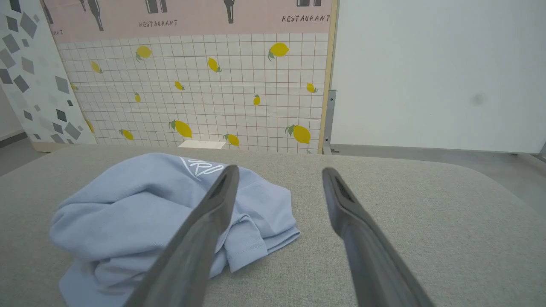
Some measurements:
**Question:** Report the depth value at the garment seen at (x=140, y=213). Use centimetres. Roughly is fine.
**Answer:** approximately 18 cm

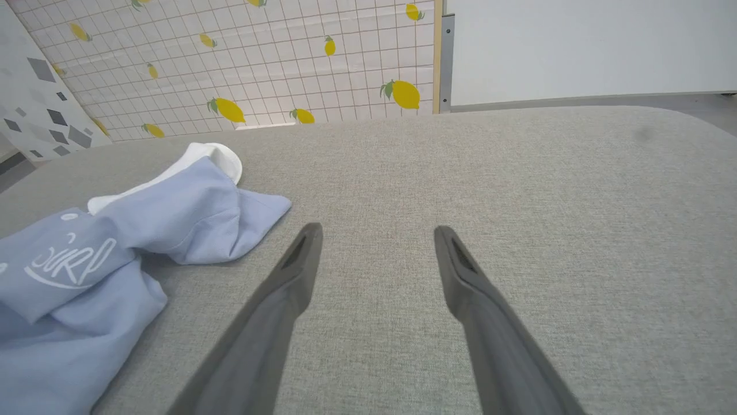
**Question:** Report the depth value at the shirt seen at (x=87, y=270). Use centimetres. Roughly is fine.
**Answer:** approximately 18 cm

